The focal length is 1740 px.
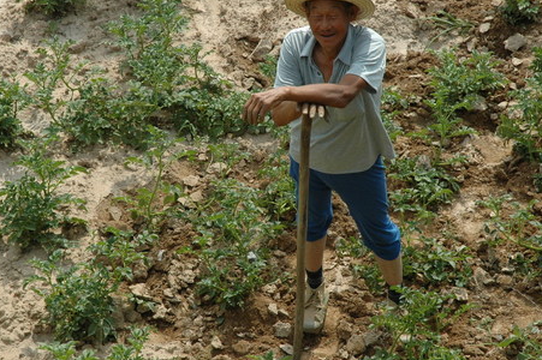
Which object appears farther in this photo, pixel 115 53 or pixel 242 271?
pixel 115 53

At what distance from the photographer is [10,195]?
10206 millimetres

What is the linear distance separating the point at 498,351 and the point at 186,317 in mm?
1780

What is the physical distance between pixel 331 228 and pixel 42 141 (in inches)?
75.7

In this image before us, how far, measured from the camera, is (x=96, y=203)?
1084 centimetres

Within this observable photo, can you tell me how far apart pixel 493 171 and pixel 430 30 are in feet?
7.35

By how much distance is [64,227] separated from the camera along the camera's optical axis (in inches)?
413

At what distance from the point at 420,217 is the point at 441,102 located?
1.21 metres

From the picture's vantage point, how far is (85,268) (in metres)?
9.52

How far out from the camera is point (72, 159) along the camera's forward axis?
1137 cm

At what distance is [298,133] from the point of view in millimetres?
8173

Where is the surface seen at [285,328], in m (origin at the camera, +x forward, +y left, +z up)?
(9.41, -0.08, -0.80)

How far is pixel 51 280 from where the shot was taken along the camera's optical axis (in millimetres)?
9491

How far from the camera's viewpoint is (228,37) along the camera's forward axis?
1304 centimetres

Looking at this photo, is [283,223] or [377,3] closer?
[283,223]

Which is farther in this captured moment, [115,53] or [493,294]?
[115,53]

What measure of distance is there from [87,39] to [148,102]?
5.17 ft

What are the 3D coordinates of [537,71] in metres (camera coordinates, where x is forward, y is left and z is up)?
(11.65, -1.78, 0.73)

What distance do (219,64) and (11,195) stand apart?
2868 millimetres

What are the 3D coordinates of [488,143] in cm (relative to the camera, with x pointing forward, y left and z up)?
(1136, -141, 24)

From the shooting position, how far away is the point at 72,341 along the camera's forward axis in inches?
334
